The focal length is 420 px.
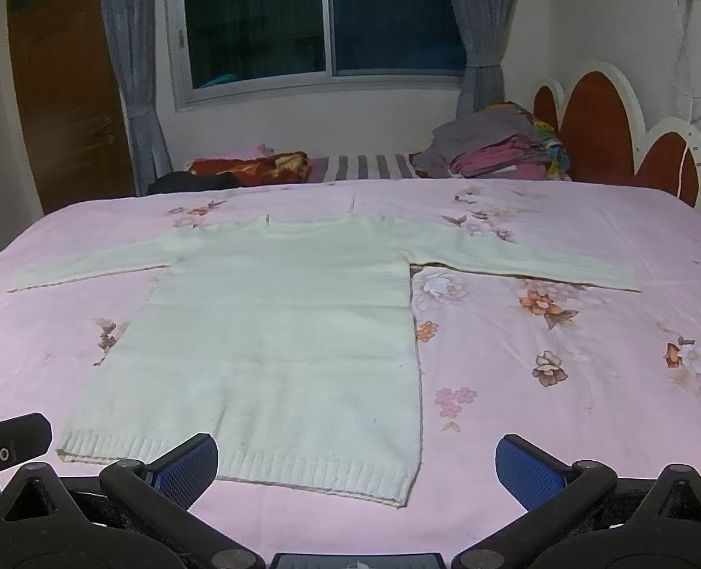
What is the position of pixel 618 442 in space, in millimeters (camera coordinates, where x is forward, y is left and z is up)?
(317, -251, -140)

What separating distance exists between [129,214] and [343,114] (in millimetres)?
1604

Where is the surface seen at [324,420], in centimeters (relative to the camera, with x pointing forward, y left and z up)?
(37.1, 2.4, -12.3)

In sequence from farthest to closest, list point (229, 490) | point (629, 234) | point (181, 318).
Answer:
point (629, 234) > point (181, 318) > point (229, 490)

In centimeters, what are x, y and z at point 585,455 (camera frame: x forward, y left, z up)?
(31.2, -20.9, -14.6)

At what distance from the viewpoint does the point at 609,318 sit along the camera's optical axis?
1.577 ft

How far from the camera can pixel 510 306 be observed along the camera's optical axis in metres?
0.514

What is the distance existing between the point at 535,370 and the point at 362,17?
7.306 ft

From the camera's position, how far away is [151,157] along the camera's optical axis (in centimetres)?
217.1

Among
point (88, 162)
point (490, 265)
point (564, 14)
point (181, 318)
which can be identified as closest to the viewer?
point (181, 318)

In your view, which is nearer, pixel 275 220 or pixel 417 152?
pixel 275 220

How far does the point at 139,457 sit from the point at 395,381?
26.0 centimetres

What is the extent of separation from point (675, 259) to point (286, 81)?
210.9cm

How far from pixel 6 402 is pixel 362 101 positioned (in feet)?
7.167

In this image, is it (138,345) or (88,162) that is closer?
(138,345)

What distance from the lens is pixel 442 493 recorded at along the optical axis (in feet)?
0.980

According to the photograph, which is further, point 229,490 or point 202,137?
point 202,137

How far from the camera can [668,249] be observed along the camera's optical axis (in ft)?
2.110

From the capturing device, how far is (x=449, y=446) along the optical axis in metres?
0.339

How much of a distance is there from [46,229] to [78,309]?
1.686ft

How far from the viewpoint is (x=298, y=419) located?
0.373m

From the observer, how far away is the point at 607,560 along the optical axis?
0.147 ft

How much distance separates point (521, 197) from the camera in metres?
0.857
